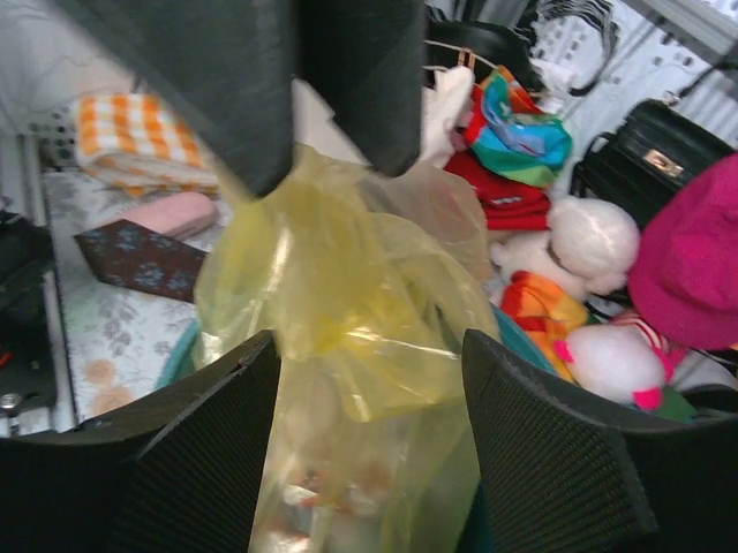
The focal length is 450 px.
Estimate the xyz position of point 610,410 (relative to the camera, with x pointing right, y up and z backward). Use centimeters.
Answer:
(4.5, -2.4, -8.2)

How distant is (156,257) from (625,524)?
1.866ft

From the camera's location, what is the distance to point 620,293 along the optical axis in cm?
68.0

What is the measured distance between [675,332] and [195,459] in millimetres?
640

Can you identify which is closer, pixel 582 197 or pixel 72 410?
pixel 72 410

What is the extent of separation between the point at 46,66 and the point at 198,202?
0.255 metres

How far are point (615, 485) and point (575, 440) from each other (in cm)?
1.1

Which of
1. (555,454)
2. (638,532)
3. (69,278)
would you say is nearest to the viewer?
(638,532)

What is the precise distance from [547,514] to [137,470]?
0.073 meters

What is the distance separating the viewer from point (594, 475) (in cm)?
6.9

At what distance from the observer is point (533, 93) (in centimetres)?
72.0

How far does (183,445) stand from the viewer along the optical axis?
0.272ft

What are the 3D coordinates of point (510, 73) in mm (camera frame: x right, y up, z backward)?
(212, 319, -676)

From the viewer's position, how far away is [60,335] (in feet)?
1.544

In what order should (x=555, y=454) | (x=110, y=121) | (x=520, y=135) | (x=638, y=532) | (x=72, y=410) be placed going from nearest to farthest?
(x=638, y=532)
(x=555, y=454)
(x=72, y=410)
(x=110, y=121)
(x=520, y=135)

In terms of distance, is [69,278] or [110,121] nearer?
[69,278]

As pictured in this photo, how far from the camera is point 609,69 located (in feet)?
2.210

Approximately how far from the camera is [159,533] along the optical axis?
0.076 metres

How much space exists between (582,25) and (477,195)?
0.342 meters

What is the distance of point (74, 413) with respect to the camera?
0.433 meters

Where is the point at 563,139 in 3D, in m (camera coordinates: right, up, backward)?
(0.315, 0.234, -0.727)

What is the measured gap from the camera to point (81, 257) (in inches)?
20.99

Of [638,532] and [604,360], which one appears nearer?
[638,532]
